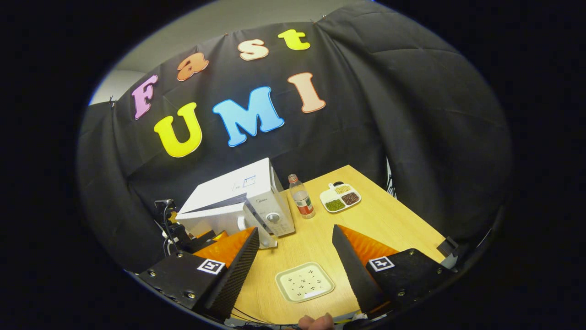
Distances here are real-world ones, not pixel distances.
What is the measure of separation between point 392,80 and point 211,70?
3.282ft

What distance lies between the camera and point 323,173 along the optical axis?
86.3 cm

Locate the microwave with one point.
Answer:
(242,201)

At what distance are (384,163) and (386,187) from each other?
0.794ft

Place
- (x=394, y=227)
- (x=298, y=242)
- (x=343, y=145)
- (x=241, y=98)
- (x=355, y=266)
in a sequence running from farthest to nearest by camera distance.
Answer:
(x=343, y=145)
(x=241, y=98)
(x=298, y=242)
(x=394, y=227)
(x=355, y=266)

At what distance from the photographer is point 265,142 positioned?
0.75 meters

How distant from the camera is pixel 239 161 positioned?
0.75 m

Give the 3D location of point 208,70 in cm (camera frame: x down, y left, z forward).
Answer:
(-64.0, 49.5, 55.0)

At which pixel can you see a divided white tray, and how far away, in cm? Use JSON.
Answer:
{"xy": [340, 197], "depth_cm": 58.3}

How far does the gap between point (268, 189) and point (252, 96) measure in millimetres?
573

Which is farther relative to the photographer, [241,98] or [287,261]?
[241,98]

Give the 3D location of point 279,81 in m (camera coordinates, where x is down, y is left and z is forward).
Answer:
(-0.539, 0.075, 0.668)

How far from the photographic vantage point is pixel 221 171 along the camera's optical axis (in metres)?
0.74

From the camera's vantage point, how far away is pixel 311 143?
0.80 m

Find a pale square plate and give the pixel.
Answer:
(304, 282)

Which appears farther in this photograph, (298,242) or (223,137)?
(223,137)

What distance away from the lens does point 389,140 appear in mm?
682

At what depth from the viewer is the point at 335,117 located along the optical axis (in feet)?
2.57

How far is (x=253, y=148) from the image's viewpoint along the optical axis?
74.4 centimetres

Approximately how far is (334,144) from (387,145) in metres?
0.32
